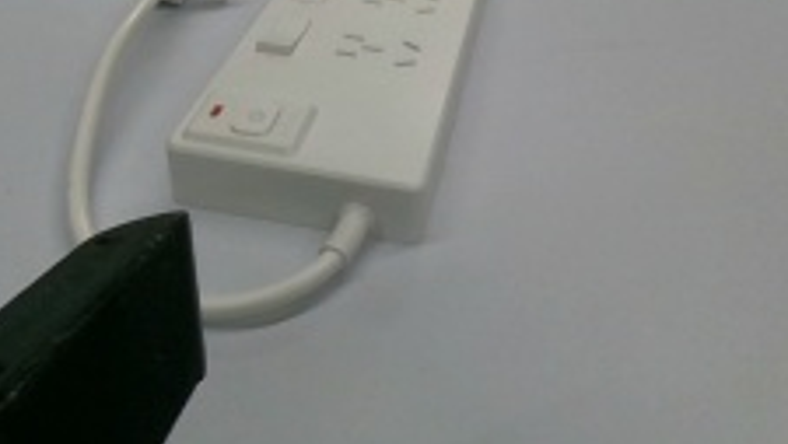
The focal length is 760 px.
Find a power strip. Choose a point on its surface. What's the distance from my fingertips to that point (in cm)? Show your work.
Where the fingertips would meet: pixel (510, 249), depth ≈ 11.4 cm
Power strip: pixel (337, 57), depth ≈ 29.2 cm
Forward = object depth - fingertip depth = 29.2 - 11.4 = 17.8 cm
Right of the fingertips ≈ -5.1 cm
Down from the fingertips ≈ -6.2 cm
Distance = √(forward² + right² + down²) = √(17.8² + (-5.1)² + (-6.2)²) = 19.5 cm
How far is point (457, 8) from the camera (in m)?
0.331
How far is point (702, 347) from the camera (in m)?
0.234
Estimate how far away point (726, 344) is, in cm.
23.6
